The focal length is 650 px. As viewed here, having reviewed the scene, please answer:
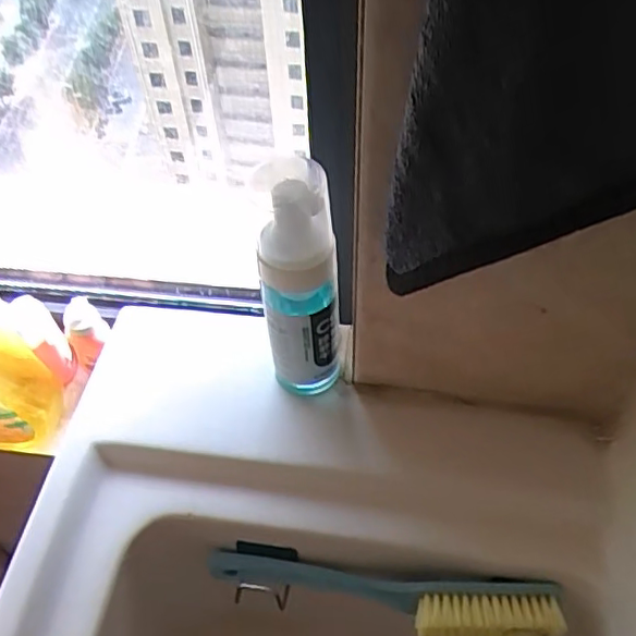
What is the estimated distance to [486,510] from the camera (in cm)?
41.5

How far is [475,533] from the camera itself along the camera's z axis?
1.341 feet

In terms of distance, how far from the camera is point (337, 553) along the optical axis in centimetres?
42.3

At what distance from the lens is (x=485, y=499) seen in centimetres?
41.8

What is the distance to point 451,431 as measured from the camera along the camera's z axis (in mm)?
442

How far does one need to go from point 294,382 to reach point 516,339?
0.492 feet

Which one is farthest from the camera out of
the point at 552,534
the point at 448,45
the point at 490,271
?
the point at 552,534

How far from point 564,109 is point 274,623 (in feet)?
1.473

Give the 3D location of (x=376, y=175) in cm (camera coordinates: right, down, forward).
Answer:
(2.8, -6.7, 31.5)

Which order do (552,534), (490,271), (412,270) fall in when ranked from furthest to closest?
(552,534), (490,271), (412,270)

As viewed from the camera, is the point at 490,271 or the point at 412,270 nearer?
the point at 412,270

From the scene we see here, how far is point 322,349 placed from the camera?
422mm

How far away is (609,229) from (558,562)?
21.5 centimetres

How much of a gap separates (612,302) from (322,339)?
16.9cm

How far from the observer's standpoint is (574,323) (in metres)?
0.378

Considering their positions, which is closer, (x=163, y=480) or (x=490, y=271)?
(x=490, y=271)

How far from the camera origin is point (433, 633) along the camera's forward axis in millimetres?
396

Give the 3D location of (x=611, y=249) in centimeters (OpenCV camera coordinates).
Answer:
(14.3, -3.3, 31.9)

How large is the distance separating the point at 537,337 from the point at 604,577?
0.505 feet

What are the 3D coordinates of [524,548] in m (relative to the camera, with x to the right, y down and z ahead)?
(0.130, 0.145, 0.404)

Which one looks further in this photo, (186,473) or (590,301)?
(186,473)

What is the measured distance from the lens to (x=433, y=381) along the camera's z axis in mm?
443

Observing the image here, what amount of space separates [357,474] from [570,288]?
0.180 m
